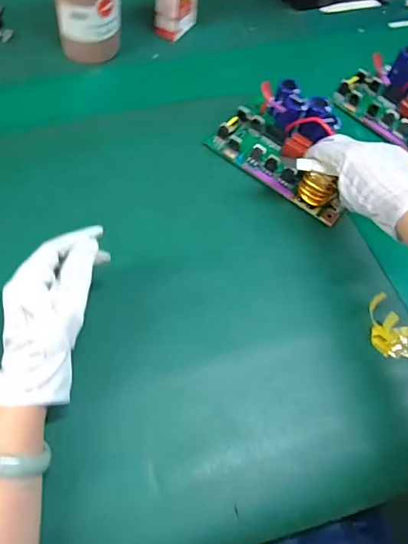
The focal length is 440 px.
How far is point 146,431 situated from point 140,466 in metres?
0.03

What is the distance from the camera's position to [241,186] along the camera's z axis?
577mm

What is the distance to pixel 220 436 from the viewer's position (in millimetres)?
425

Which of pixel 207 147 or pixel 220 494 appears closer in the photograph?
pixel 220 494

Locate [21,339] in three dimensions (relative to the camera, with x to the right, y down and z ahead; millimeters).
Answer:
(-146, 53, 341)

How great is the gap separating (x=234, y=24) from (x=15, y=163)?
0.45 m

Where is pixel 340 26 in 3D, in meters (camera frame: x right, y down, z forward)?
(0.238, -0.434, 0.759)

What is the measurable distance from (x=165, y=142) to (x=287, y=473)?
411 mm

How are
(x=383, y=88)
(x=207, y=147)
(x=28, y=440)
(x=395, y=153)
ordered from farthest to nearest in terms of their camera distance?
(x=383, y=88)
(x=207, y=147)
(x=395, y=153)
(x=28, y=440)

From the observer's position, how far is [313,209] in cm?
55.1

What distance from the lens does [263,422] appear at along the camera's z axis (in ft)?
1.42

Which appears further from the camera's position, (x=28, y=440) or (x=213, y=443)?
(x=213, y=443)

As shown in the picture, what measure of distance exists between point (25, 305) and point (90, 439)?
14.4cm

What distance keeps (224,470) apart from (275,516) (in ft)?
0.18

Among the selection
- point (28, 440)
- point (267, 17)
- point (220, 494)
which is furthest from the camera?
point (267, 17)

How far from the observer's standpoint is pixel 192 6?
66.6 centimetres

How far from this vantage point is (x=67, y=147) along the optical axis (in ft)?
1.81

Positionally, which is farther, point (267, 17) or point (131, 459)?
point (267, 17)

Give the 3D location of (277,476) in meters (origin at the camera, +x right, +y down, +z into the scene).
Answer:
(0.063, 0.180, 0.418)

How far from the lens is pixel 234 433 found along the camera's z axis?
42.6 centimetres

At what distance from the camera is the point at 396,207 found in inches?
16.70

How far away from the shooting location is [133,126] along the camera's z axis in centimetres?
57.5

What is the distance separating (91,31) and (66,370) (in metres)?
0.48
